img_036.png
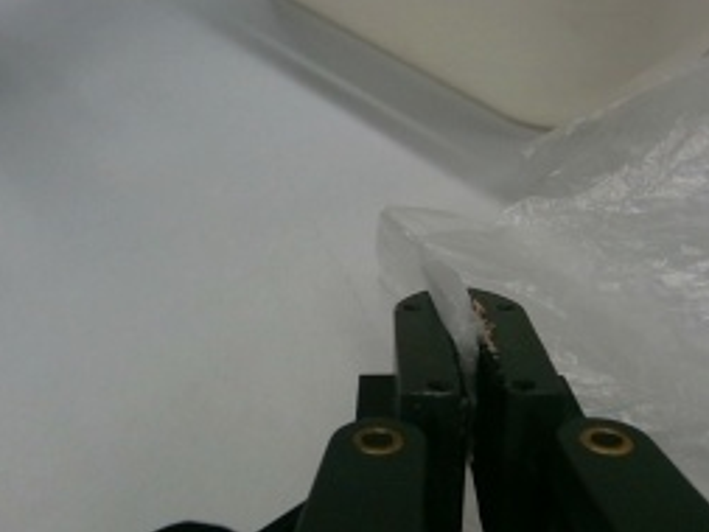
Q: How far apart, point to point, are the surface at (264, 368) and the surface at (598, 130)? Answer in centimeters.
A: 11.4
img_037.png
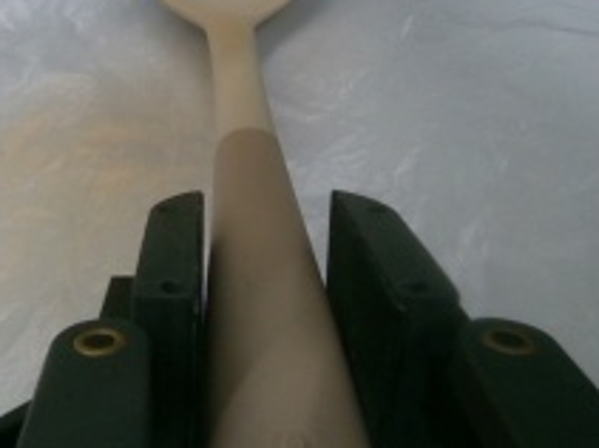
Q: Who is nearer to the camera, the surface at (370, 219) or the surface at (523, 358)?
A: surface at (523, 358)
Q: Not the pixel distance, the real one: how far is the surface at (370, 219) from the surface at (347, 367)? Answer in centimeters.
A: 2.3
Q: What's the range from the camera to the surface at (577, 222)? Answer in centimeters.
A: 18.8
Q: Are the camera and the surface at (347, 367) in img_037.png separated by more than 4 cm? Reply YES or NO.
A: YES
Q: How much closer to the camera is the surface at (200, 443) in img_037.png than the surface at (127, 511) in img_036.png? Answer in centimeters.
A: 6.1
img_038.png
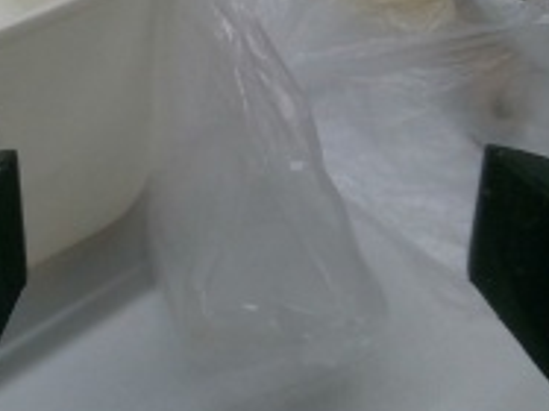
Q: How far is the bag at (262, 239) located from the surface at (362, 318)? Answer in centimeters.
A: 3.8
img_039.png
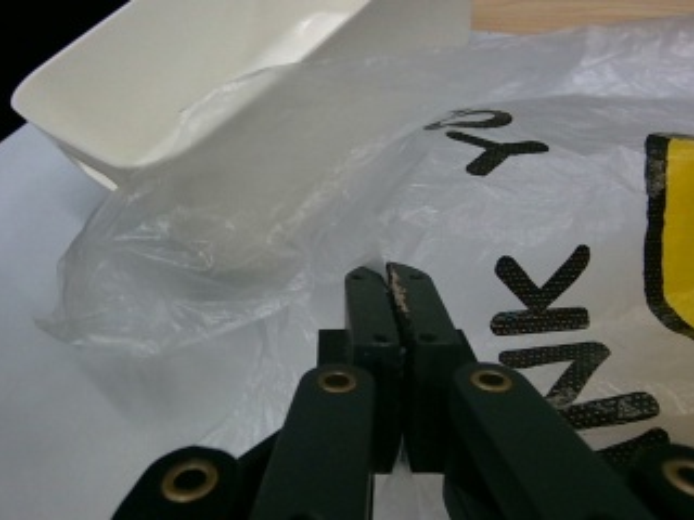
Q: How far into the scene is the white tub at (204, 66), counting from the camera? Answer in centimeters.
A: 39.0
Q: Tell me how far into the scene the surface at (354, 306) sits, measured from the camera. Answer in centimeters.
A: 9.1
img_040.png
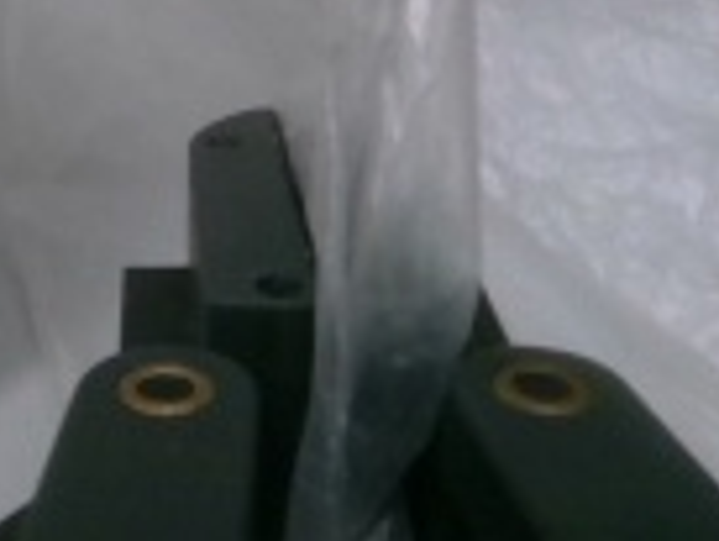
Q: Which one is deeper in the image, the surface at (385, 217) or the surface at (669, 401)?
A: surface at (669, 401)
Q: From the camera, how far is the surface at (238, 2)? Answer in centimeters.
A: 14.2
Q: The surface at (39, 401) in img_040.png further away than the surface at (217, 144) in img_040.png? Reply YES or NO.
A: YES
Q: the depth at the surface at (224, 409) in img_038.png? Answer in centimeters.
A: 17.3
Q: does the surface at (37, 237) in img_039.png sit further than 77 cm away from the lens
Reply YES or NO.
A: NO
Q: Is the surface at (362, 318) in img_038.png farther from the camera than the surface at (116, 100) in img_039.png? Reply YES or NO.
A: NO
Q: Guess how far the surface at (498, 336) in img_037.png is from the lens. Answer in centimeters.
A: 7.7
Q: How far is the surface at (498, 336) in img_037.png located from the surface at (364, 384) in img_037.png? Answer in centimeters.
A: 1.9
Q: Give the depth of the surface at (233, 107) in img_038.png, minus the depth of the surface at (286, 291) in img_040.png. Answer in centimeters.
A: 15.1
